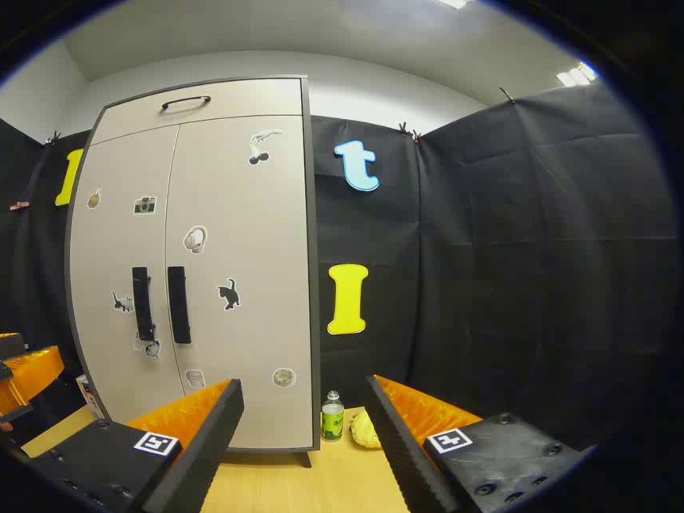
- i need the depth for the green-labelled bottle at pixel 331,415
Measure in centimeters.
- The estimated depth of the green-labelled bottle at pixel 331,415 from the camera is 63.9 cm.
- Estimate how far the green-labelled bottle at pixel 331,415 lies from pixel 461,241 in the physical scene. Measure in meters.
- The distance separating pixel 461,241 and the green-labelled bottle at pixel 331,415 is roughly 0.871 m.
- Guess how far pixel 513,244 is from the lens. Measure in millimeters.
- Measured from the camera, pixel 513,244 is 768 mm away.
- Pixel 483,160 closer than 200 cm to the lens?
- Yes.
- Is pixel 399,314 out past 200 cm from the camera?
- No.
